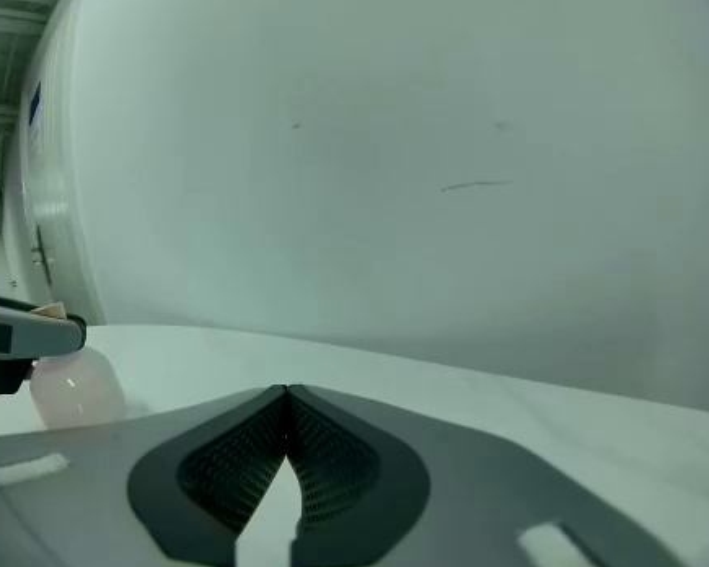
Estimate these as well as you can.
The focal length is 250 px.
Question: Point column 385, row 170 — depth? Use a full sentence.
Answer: By my estimate, point column 385, row 170 is 21.8 centimetres from the camera.

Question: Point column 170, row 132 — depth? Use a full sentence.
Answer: By my estimate, point column 170, row 132 is 24.8 centimetres from the camera.

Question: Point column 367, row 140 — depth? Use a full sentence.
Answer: By my estimate, point column 367, row 140 is 21.2 centimetres from the camera.

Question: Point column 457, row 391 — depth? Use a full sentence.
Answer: By my estimate, point column 457, row 391 is 21.9 centimetres from the camera.

